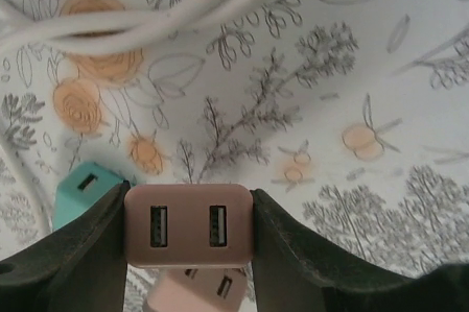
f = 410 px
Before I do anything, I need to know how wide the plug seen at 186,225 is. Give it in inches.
I'd say 1.0 inches.
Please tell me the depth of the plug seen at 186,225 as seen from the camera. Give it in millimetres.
122 millimetres from the camera.
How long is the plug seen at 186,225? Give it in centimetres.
Roughly 3.8 centimetres at its longest.
